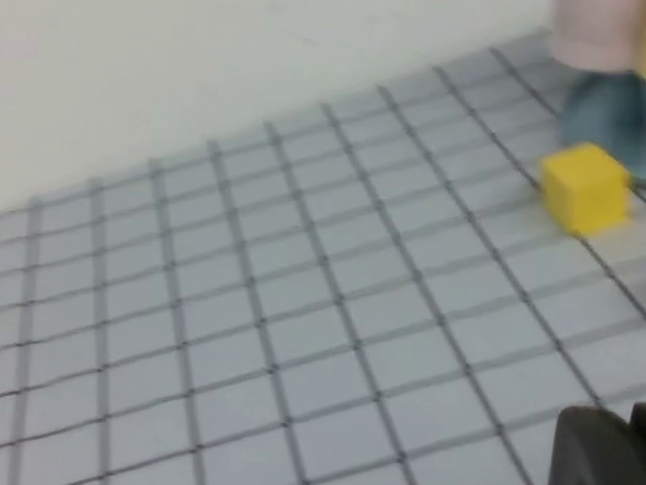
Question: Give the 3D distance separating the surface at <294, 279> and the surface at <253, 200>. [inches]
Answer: 4.1 inches

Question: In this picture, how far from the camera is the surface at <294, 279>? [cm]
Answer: 53.3 centimeters

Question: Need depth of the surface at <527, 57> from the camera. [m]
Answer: 0.709 meters

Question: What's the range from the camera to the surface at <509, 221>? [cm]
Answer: 54.1 centimeters

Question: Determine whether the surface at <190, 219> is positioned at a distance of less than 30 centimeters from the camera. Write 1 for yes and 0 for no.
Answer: 0

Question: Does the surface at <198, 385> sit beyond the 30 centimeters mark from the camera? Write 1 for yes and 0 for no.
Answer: 1

